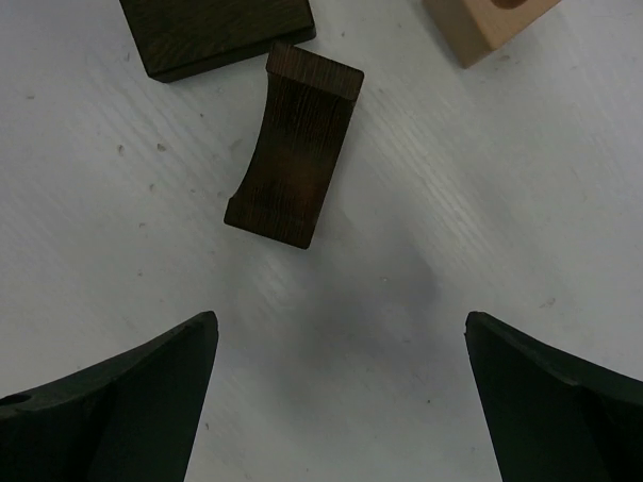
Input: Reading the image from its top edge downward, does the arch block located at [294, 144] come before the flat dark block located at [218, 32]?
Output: No.
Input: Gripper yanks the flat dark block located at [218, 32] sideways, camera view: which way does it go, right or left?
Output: Right.
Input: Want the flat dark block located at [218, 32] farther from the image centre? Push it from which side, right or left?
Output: Right.
